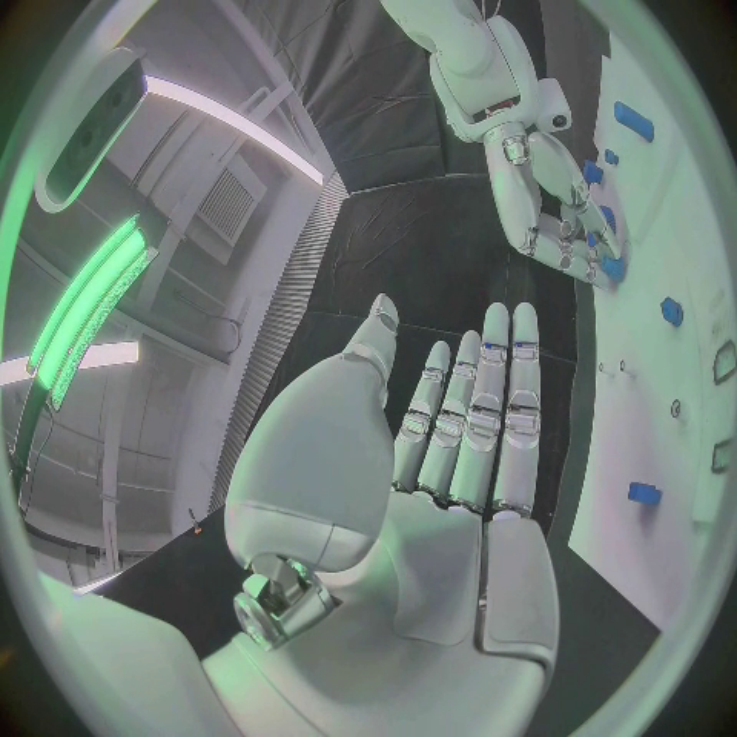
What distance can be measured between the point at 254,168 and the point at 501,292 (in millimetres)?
2350

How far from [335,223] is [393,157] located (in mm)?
513

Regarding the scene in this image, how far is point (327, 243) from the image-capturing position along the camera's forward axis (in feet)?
4.094

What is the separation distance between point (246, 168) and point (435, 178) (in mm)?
1782

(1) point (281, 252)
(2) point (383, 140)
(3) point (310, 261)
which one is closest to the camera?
(2) point (383, 140)

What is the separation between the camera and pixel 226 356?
1515 millimetres

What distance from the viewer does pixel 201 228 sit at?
1310 millimetres

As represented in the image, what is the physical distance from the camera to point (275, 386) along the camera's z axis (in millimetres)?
1125

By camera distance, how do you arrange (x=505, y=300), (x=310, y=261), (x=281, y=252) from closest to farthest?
(x=505, y=300) < (x=310, y=261) < (x=281, y=252)

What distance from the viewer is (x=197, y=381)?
4.798 feet

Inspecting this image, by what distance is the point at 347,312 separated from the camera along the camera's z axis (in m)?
1.020

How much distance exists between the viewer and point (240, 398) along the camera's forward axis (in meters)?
1.355

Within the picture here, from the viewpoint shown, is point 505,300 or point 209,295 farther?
point 209,295

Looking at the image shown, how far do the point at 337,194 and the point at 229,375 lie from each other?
144.4 cm

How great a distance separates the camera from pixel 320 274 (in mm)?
1196

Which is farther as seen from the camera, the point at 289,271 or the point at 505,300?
the point at 289,271

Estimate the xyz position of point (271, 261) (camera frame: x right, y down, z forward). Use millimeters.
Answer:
(-920, -799, 1671)

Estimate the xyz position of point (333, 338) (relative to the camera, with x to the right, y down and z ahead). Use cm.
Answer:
(-18.8, -13.0, 101.7)

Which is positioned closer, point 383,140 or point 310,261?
point 383,140

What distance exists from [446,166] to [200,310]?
6.927 ft

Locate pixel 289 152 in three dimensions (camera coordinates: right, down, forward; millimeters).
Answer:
(-645, -1369, 1213)

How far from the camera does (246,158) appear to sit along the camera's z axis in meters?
1.423

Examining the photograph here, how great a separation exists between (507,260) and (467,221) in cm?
26.5
